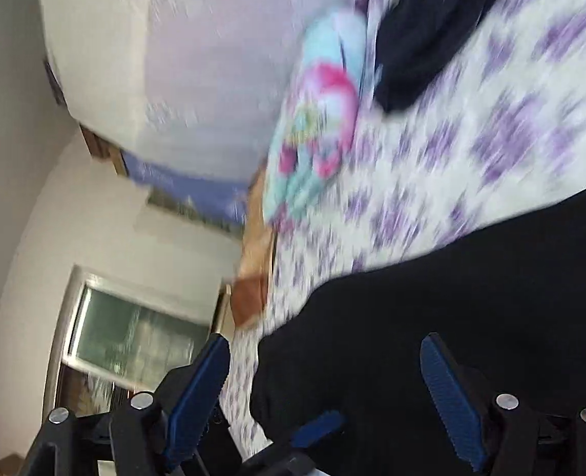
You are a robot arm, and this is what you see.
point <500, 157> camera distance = 7.0in
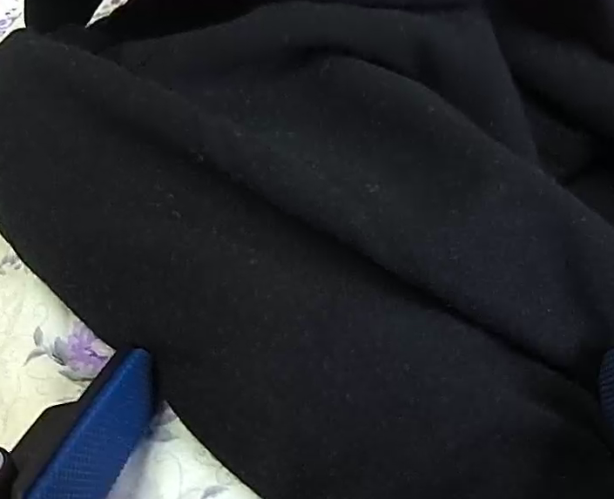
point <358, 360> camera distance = 3.6in
